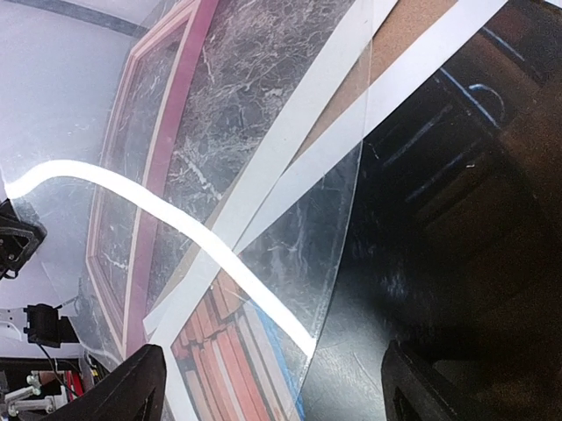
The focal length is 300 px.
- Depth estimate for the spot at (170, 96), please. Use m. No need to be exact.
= 0.29
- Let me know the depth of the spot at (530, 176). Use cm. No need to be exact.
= 7
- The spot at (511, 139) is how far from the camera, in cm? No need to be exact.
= 7
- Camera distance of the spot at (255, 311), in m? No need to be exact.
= 0.15
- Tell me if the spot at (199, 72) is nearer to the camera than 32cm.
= yes
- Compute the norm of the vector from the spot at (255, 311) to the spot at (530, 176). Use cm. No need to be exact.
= 14
